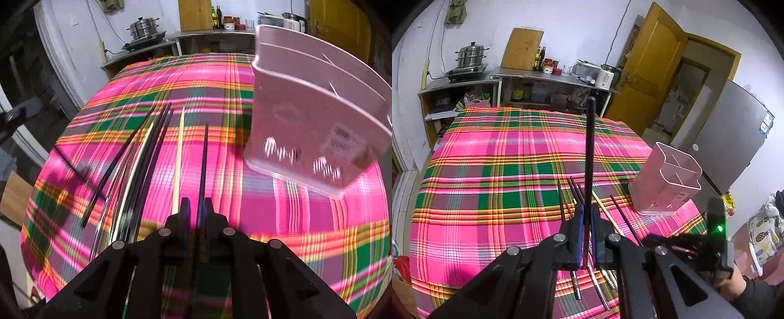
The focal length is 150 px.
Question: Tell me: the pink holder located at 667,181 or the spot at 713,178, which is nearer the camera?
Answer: pink holder located at 667,181

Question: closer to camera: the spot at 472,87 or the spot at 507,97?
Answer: spot at 472,87

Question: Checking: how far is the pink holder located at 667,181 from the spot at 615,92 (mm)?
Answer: 1298

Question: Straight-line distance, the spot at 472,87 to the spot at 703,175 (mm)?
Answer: 1949

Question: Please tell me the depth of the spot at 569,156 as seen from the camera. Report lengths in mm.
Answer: 383

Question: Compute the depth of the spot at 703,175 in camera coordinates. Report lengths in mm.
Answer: 931

